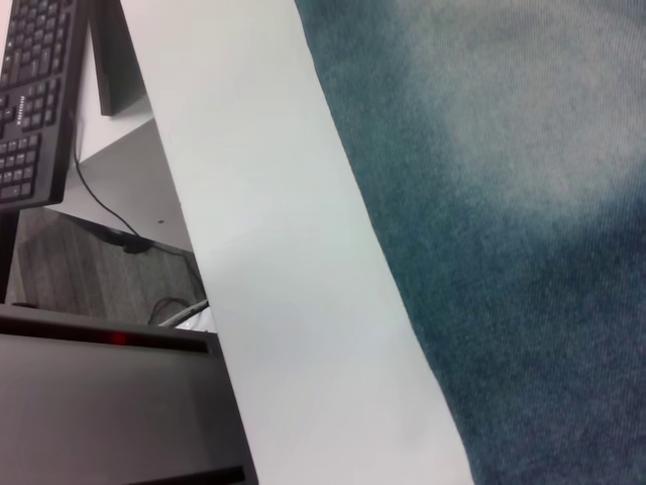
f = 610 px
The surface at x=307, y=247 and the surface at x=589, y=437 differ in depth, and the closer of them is the surface at x=589, y=437.
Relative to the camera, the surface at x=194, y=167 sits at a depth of 31 cm.
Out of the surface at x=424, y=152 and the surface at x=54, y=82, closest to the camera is the surface at x=424, y=152.
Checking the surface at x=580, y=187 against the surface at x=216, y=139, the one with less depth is the surface at x=580, y=187.
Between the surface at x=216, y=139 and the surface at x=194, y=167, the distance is 2 cm.
